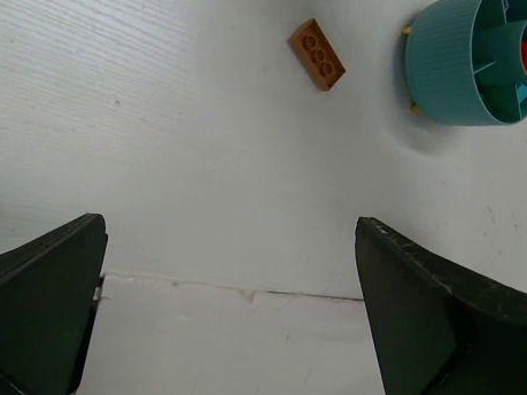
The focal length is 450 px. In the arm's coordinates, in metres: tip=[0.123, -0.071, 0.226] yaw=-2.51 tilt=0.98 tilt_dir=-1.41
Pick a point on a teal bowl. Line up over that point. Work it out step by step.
Teal bowl: at (478, 47)
Spot straight below the gripper: (69, 184)
Offset right in the image ≈ 0.390 m
Offset up in the image ≈ 0.135 m
Image right, in the arm's axes = (cos(yaw), sin(yaw)) = (cos(-2.51), sin(-2.51)) = (-0.807, -0.590)
Image up, in the arm's axes = (-sin(yaw), cos(yaw)) = (0.590, -0.807)
Move = offset right * image right + offset up * image up = 0.390 * (-0.807, -0.590) + 0.135 * (0.590, -0.807) = (-0.235, -0.339) m
New position = tip + move = (0.123, -0.071) + (-0.235, -0.339) = (-0.112, -0.410) m
Distance to move = sqrt((-0.235)^2 + (-0.339)^2) = 0.412 m
Lined up already (within 0.02 m)? 0.412 >= 0.02, so no
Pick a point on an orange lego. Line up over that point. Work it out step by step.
Orange lego: at (310, 44)
Spot straight below the gripper: (69, 184)
Offset right in the image ≈ 0.222 m
Offset up in the image ≈ 0.130 m
Image right, in the arm's axes = (cos(yaw), sin(yaw)) = (cos(-2.51), sin(-2.51)) = (-0.807, -0.590)
Image up, in the arm's axes = (-sin(yaw), cos(yaw)) = (0.590, -0.807)
Move = offset right * image right + offset up * image up = 0.222 * (-0.807, -0.590) + 0.130 * (0.590, -0.807) = (-0.102, -0.236) m
New position = tip + move = (0.123, -0.071) + (-0.102, -0.236) = (0.021, -0.307) m
Distance to move = sqrt((-0.102)^2 + (-0.236)^2) = 0.257 m
Lined up already (within 0.02 m)? 0.257 >= 0.02, so no
